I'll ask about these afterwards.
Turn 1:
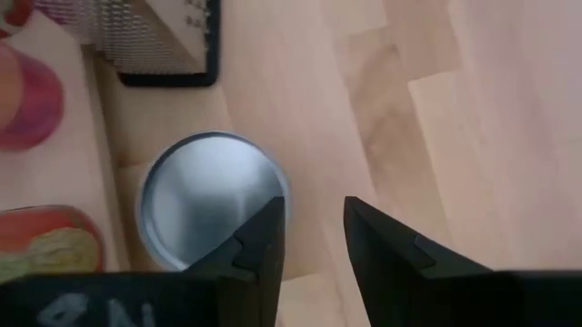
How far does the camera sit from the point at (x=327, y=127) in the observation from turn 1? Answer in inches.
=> 9.0
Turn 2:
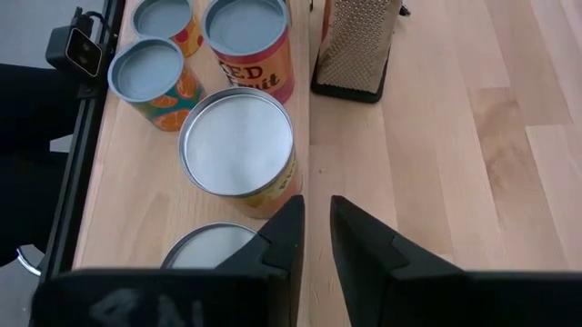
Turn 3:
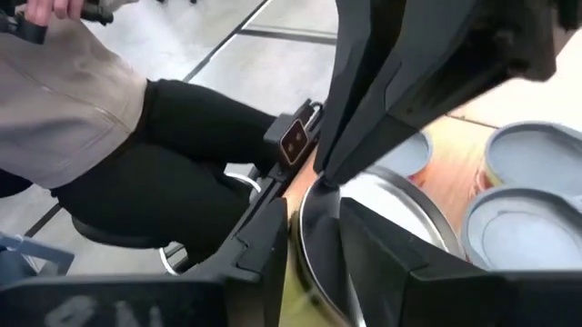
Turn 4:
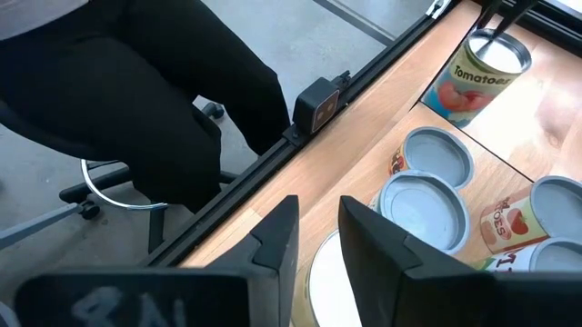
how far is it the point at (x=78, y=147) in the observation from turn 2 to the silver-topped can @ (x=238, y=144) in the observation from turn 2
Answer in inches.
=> 10.8
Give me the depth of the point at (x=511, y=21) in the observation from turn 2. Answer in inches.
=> 13.5
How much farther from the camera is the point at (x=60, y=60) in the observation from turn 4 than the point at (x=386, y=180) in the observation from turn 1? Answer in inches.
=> 10.2
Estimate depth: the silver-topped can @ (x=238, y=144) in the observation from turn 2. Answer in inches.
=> 6.7
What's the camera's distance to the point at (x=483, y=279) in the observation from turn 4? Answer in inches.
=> 1.5
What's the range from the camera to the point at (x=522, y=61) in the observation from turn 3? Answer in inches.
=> 3.5
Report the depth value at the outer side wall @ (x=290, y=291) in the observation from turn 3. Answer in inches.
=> 3.8
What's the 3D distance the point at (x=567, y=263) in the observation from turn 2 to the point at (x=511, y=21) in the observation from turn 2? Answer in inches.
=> 10.7
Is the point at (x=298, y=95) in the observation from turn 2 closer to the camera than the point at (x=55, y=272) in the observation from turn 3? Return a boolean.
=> True
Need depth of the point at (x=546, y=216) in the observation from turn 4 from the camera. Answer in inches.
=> 8.7
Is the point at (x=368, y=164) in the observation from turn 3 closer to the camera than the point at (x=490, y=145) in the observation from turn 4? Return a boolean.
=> True
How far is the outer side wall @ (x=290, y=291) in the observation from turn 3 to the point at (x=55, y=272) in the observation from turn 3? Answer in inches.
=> 41.0
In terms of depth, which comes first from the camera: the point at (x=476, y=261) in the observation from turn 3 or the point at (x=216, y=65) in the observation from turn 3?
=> point at (x=476, y=261) in the observation from turn 3
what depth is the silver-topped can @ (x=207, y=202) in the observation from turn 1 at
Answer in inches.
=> 5.0
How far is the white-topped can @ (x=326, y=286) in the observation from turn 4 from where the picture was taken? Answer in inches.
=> 5.3
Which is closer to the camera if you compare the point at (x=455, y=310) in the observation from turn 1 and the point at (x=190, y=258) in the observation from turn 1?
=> point at (x=455, y=310) in the observation from turn 1
